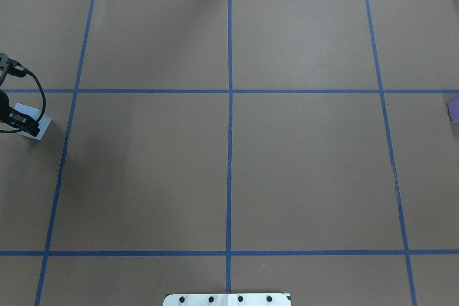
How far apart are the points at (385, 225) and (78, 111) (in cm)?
79.8
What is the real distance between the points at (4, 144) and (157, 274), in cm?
49.5
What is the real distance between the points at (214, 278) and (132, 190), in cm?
27.4
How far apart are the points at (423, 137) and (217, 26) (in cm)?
62.1
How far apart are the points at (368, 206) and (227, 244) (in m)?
0.339
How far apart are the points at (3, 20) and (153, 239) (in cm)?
76.3
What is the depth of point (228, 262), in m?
0.754
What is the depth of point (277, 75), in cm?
92.2
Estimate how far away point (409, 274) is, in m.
0.747
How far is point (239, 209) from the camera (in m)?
0.792
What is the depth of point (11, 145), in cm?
83.4
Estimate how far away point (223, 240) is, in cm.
76.6
